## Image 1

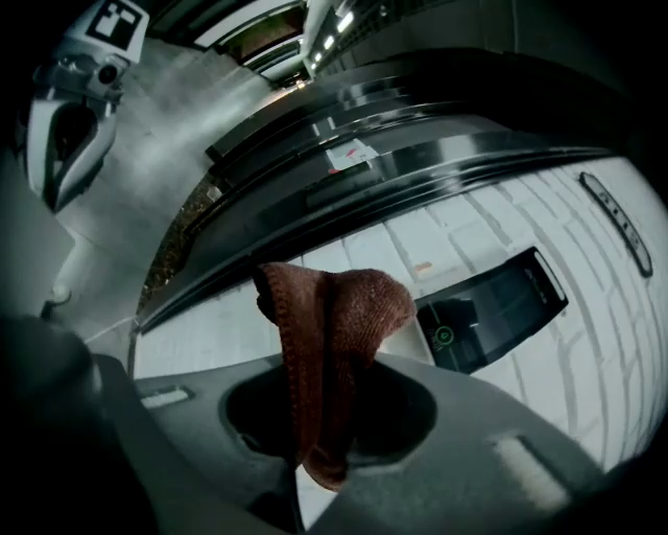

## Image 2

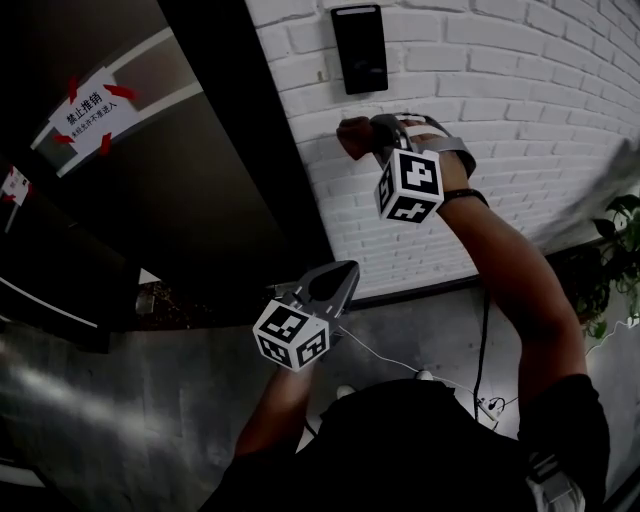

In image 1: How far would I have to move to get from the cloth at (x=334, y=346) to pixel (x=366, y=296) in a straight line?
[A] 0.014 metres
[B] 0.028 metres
[B] 0.028 metres
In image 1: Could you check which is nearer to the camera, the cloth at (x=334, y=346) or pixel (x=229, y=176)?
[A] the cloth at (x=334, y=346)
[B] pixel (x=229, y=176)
[A] the cloth at (x=334, y=346)
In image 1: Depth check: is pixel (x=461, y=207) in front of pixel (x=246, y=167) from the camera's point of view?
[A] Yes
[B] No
[A] Yes
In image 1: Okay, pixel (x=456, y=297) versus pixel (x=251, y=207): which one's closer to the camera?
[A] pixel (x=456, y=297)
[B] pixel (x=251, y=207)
[A] pixel (x=456, y=297)
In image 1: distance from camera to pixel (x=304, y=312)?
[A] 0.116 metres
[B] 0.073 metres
[B] 0.073 metres
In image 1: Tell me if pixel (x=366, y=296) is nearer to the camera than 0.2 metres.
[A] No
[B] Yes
[B] Yes
